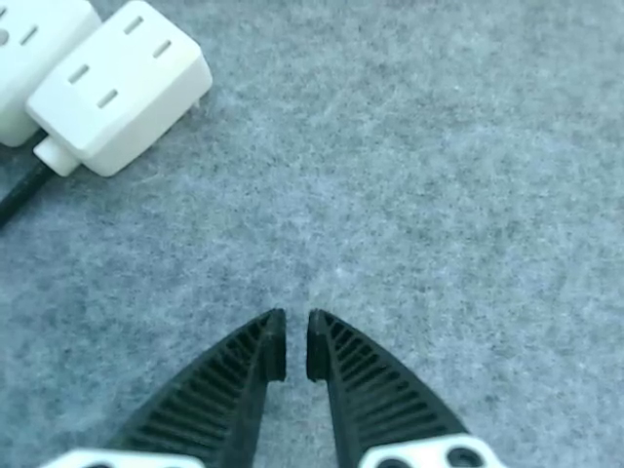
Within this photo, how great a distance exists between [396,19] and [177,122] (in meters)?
0.085

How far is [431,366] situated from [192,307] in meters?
0.073

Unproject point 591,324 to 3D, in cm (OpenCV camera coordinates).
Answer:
(8.3, 2.7, 13.5)

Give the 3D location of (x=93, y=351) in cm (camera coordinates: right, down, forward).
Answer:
(-6.6, 3.4, 12.8)

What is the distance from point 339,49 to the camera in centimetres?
15.3

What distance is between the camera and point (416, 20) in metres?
0.158

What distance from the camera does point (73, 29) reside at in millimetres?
128

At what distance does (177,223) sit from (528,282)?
0.107m

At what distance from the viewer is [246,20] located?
15.4 cm

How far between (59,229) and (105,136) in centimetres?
3.4

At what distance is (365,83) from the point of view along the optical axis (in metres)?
0.150

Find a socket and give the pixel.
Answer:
(121,85)

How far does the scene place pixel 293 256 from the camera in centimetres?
13.6

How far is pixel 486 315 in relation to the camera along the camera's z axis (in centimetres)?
12.6

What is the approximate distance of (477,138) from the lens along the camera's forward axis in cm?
14.8
